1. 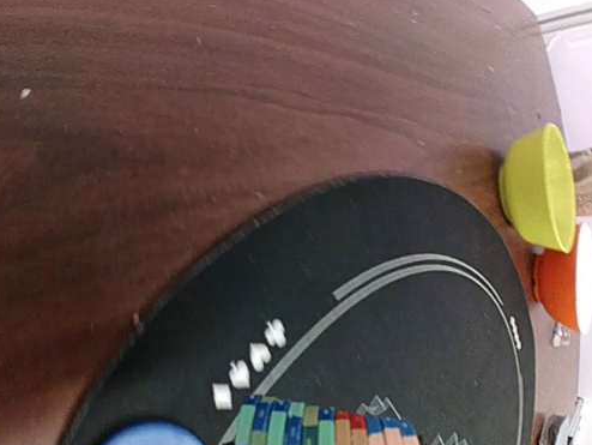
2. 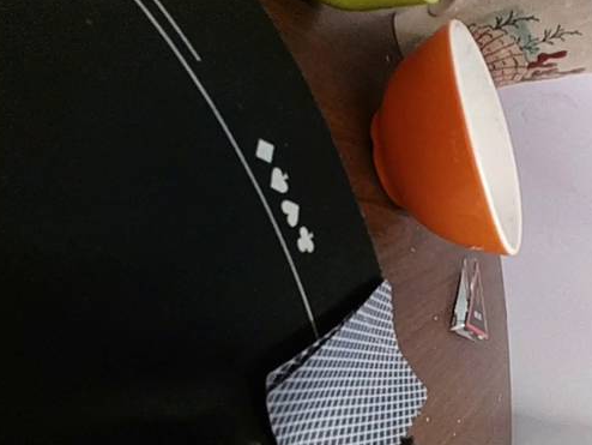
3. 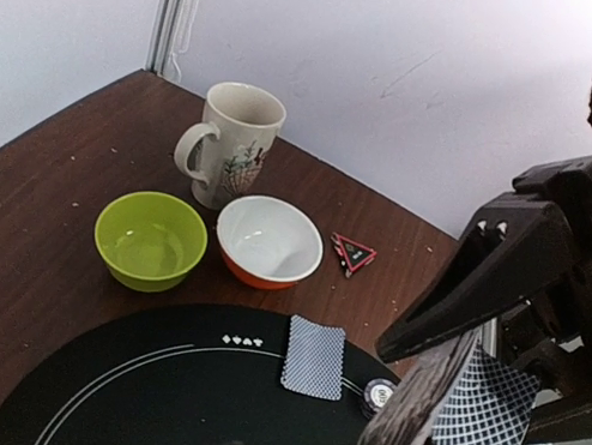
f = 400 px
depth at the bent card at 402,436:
81 millimetres
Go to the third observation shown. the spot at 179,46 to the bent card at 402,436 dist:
766 millimetres
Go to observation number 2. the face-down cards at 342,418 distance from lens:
122 millimetres
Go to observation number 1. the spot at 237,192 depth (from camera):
150 millimetres
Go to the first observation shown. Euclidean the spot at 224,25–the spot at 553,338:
507 millimetres
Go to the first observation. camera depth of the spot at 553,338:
429 millimetres
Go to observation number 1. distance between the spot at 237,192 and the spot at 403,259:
104 millimetres
